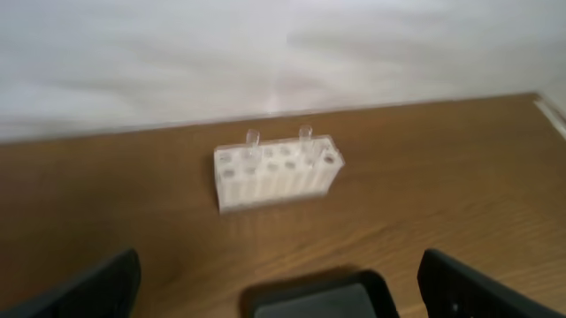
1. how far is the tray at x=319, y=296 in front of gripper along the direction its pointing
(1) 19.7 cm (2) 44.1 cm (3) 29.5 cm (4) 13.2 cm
1
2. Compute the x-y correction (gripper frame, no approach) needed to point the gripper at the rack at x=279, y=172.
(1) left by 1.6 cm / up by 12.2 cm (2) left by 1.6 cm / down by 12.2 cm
2
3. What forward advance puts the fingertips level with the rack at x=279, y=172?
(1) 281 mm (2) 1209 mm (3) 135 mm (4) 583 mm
1
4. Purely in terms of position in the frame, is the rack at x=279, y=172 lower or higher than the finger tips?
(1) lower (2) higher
2
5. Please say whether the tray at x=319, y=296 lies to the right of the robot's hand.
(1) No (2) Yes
2
